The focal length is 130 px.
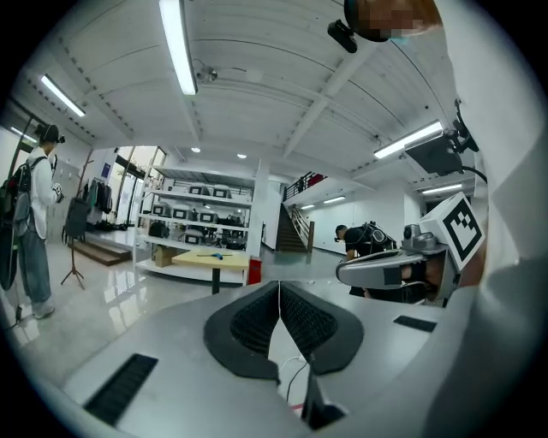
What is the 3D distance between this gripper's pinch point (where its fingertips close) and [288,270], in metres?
2.904

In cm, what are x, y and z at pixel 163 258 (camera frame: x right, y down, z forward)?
(-183.0, 64.9, 168.7)

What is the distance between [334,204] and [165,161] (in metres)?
9.177

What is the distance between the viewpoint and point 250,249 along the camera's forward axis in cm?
237.1

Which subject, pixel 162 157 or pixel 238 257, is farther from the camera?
pixel 162 157

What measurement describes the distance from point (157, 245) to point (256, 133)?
8.955ft

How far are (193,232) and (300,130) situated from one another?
2464 millimetres

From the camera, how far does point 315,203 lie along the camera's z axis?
671.6 cm

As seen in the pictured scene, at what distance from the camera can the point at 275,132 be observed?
7.364ft

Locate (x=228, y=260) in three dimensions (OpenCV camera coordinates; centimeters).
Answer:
(-40.4, 35.1, 103.6)

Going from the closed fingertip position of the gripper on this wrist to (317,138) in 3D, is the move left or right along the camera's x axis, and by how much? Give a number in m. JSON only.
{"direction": "right", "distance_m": 0.819}

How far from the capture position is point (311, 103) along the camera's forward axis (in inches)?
58.32

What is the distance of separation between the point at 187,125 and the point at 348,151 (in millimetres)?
3472

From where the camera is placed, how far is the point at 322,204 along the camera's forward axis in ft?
21.437

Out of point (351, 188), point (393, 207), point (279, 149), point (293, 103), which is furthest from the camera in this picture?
point (351, 188)

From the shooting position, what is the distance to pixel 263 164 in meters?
2.585

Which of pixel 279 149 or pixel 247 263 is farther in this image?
pixel 279 149

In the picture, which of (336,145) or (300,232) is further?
(300,232)

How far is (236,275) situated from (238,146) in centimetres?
257.9

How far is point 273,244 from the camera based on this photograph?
4.707m

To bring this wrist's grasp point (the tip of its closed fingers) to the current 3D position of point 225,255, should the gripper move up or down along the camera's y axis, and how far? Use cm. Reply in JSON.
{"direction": "down", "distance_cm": 30.3}

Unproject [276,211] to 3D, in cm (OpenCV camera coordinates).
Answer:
(4.5, -28.5, 484.3)

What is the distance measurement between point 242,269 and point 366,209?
485.1cm

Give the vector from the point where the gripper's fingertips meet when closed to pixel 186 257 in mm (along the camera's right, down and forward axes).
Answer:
(-745, 259, 812)

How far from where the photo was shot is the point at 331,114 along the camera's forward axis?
1.604 m

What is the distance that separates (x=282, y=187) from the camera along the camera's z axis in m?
5.933

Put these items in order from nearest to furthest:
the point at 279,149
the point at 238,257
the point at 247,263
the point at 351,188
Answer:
the point at 247,263 → the point at 238,257 → the point at 279,149 → the point at 351,188
